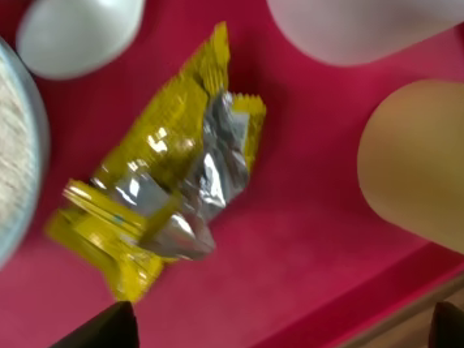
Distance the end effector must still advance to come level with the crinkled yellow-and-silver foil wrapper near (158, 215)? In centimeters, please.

5.1 centimeters.

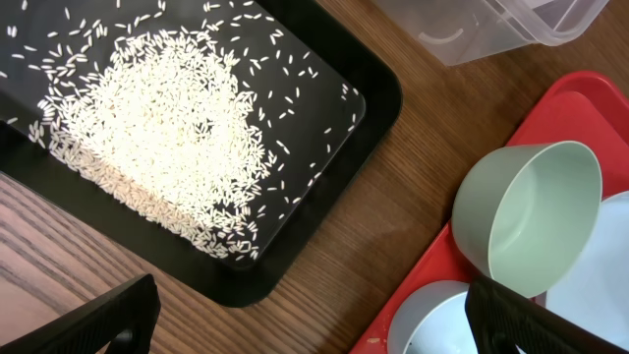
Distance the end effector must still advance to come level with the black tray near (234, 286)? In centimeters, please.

9.4 centimeters.

